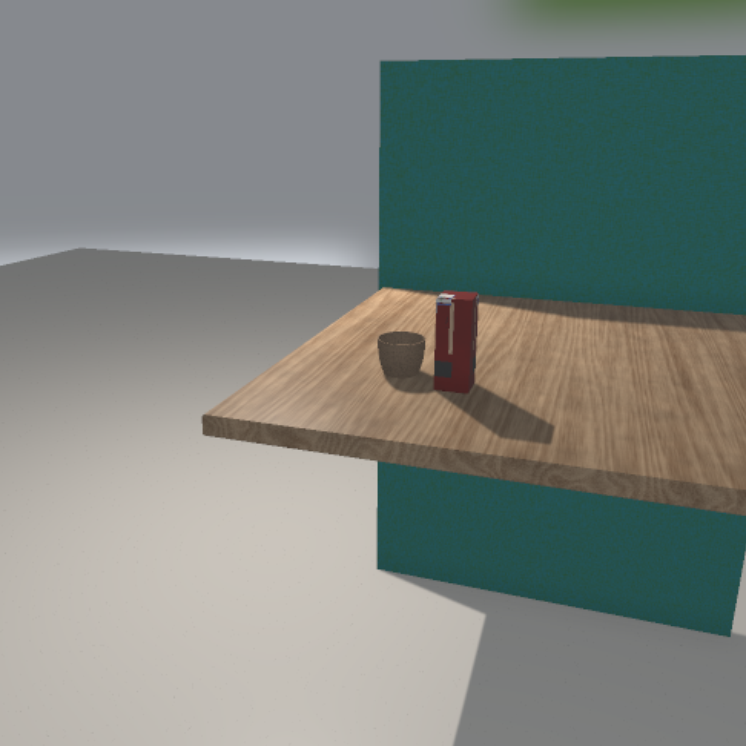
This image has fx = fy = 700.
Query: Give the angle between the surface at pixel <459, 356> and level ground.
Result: 90°
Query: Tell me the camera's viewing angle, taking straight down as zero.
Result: 70°
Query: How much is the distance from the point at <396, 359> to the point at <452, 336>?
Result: 104 millimeters
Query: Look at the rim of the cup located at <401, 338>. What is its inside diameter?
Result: 69 millimeters
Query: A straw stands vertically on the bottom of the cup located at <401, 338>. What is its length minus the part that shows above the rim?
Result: 52 millimeters
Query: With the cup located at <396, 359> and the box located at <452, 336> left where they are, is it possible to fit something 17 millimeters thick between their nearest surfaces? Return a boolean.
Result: true
